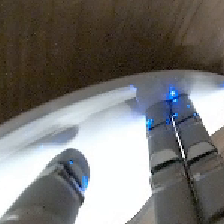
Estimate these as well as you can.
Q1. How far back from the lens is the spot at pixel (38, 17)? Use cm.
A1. 9.6 centimetres

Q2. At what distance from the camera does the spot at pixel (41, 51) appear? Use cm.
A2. 10.6 centimetres

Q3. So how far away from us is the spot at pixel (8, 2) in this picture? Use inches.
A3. 3.5 inches

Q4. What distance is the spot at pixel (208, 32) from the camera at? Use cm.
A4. 13.8 centimetres

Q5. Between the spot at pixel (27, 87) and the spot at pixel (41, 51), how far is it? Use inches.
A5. 0.6 inches

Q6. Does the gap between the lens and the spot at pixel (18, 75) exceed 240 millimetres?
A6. no

